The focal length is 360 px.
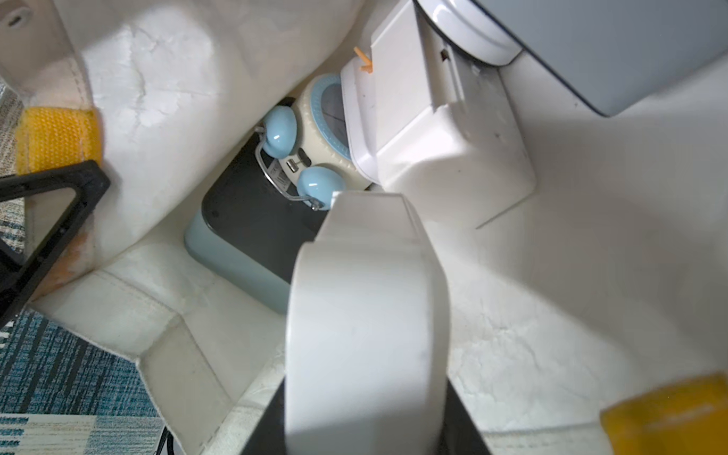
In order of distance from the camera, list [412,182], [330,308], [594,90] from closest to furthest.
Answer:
1. [330,308]
2. [594,90]
3. [412,182]

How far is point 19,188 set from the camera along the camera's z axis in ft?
0.52

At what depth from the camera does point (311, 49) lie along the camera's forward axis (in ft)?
0.71

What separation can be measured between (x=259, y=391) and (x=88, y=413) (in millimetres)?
566

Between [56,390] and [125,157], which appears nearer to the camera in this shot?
[125,157]

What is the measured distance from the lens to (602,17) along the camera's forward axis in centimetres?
10.1

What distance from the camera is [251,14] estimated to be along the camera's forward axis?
17.4 cm

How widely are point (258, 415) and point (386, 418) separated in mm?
172

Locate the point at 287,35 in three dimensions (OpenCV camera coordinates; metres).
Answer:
(-0.044, -0.103, 0.196)

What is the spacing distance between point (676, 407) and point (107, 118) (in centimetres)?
26.5

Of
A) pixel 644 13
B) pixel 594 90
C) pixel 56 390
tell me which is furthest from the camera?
pixel 56 390

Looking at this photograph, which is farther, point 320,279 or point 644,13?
point 644,13

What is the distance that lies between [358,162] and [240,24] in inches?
3.92

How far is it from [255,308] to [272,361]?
0.114 ft

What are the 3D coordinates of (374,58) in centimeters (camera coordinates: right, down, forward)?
(0.6, -9.7, 21.0)

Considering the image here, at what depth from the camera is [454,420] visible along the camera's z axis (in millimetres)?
78

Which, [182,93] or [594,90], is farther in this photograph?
[182,93]

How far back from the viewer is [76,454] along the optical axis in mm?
605

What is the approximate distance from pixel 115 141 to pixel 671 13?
8.97 inches

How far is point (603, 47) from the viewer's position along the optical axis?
10.9 cm

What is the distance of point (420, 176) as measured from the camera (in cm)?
16.9

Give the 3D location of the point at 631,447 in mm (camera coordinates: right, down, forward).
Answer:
(101, 77, 144)

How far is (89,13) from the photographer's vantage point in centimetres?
14.7
